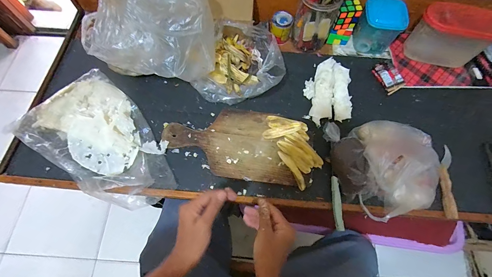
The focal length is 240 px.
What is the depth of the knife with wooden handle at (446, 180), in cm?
52.3
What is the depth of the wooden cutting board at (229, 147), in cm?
54.7
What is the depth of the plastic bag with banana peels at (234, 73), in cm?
58.6
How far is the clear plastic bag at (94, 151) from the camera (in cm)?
52.9
